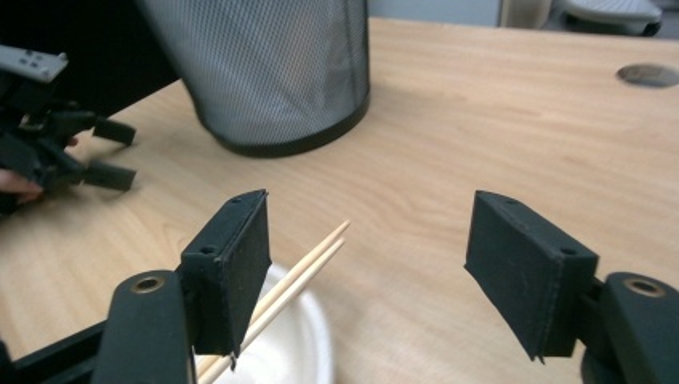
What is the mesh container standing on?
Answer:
The table
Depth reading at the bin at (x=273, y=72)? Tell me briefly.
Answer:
About 287 mm.
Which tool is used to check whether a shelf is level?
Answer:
A spirit level
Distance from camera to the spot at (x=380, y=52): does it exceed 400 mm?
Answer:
Yep
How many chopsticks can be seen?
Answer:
Two
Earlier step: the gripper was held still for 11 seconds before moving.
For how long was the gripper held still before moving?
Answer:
11 seconds
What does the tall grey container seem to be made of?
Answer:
Metal mesh
